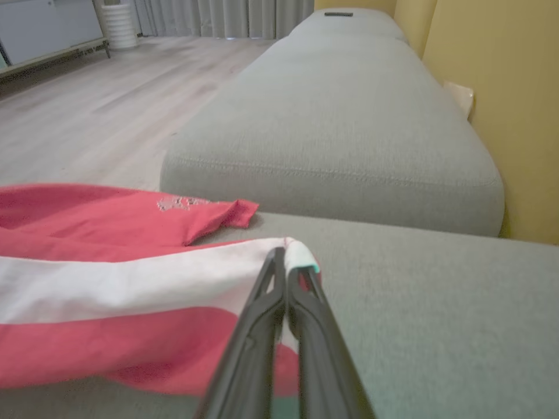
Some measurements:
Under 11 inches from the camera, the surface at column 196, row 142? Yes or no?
No
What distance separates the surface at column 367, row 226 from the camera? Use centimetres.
It's roughly 29.5 centimetres from the lens.
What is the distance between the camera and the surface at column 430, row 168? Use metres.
Estimated at 0.412 metres.
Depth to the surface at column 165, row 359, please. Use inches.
Roughly 4.9 inches.
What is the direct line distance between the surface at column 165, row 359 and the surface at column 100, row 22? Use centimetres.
Somewhere around 318.9 centimetres.
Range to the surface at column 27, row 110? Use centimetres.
It's 161.3 centimetres away.
